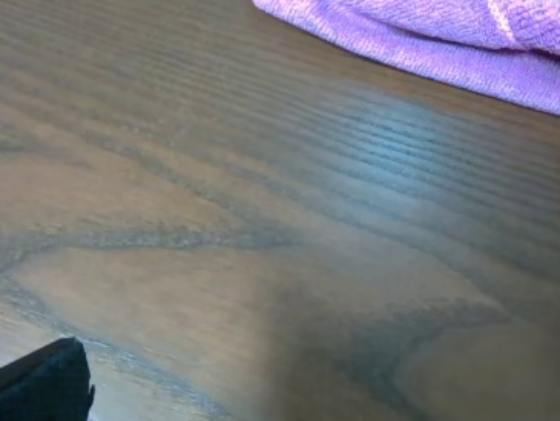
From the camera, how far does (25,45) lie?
0.23m

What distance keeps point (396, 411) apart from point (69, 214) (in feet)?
0.45

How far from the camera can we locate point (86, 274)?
0.18 metres

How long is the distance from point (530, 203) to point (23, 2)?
0.791 ft

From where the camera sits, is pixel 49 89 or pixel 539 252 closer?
pixel 539 252

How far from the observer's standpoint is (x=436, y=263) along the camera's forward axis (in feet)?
0.59

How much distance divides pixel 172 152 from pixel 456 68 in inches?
4.85

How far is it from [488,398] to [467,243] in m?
0.06

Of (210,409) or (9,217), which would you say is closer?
(210,409)

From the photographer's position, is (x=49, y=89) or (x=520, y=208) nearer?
(x=520, y=208)

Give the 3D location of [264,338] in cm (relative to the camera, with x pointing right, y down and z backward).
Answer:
(-0.5, 4.4, -17.2)

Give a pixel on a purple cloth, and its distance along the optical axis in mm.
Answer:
[514, 6], 184 mm

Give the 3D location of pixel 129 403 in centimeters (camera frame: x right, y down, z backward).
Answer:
(-4.8, 6.2, -16.6)

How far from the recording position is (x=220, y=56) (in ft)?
0.73

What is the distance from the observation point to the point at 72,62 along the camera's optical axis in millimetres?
224

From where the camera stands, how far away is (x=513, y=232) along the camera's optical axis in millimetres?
183

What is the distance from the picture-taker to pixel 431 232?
0.18 m

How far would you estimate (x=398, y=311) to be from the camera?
17.3cm
